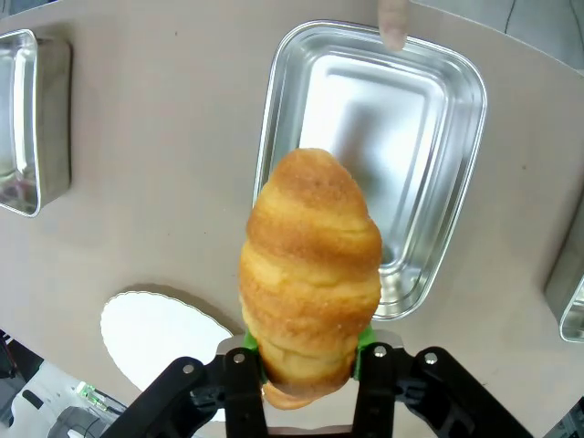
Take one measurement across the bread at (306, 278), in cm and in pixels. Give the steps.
Physical span: about 4.6 cm
Opposite edges: (240, 278), (379, 278)
Span in pixels = 379 - 240 = 139 px
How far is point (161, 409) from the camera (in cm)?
8.0
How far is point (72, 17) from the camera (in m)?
0.22
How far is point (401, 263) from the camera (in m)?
0.26
